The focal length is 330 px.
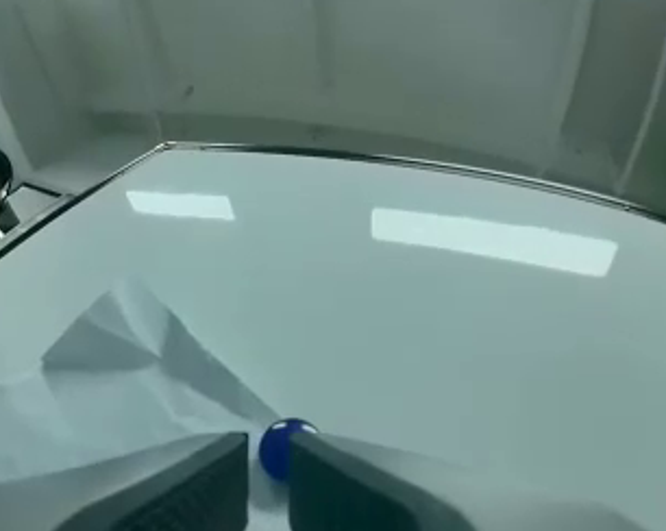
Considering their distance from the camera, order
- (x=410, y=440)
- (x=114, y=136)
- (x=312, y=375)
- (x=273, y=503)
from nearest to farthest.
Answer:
(x=273, y=503) → (x=410, y=440) → (x=312, y=375) → (x=114, y=136)

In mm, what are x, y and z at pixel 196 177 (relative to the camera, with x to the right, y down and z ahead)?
(-160, -108, 363)

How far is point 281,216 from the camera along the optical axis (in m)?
0.29

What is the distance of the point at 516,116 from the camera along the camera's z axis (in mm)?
1763

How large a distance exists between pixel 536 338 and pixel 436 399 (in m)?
0.08

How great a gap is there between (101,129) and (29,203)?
4.317 ft

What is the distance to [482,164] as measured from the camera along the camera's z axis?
202.9cm

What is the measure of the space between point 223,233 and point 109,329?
5.33 inches

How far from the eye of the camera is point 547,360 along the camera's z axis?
17.3 centimetres

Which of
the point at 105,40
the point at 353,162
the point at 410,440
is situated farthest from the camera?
the point at 105,40

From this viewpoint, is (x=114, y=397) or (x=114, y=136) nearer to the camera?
(x=114, y=397)

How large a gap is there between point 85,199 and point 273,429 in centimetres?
39.8

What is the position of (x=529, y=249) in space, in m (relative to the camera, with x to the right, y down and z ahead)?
(0.154, -0.013, 0.249)

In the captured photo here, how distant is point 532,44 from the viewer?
4.868 ft

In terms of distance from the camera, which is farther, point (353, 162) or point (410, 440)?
point (353, 162)

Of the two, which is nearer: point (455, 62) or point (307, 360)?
point (307, 360)

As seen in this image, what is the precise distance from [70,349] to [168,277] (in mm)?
94

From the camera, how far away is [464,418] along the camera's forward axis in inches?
5.87

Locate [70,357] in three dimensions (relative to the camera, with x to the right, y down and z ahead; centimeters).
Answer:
(-14.6, 5.3, 14.5)

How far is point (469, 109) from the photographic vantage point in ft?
6.06

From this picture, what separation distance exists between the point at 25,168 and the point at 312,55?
9.896 ft

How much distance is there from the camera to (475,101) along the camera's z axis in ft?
5.90

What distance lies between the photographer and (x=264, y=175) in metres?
0.36
